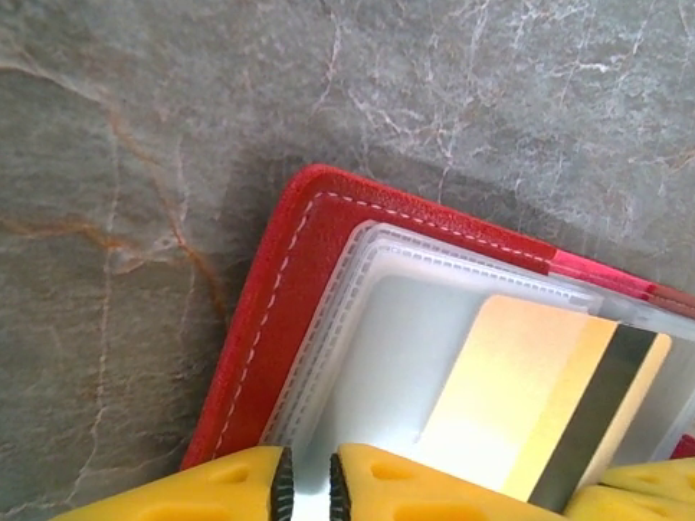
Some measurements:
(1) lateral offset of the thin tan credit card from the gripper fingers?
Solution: Maybe 4.7 cm right.
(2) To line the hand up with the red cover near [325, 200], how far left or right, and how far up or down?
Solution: Correction is 0.2 cm right and 4.5 cm up.
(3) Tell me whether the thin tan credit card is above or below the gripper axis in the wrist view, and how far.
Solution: Around 0.2 cm up, I think.
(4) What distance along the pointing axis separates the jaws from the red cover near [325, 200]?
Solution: 0.6 cm along the approach axis.
